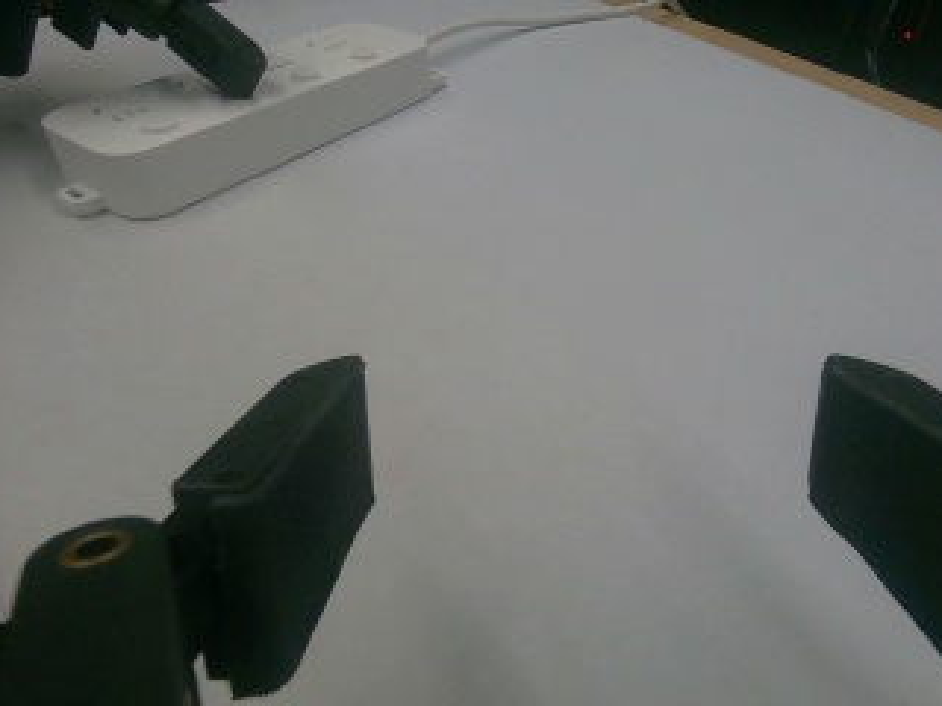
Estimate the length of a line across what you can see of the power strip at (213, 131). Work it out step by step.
Real size ≈ 19.8 cm
Edge pixels: (65, 175), (429, 68)
Size in pixels = sqrt((429 - 65)^2 + (175 - 68)^2) = 379 px
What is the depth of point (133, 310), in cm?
23.4
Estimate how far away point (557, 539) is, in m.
0.176
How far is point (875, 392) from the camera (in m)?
0.089
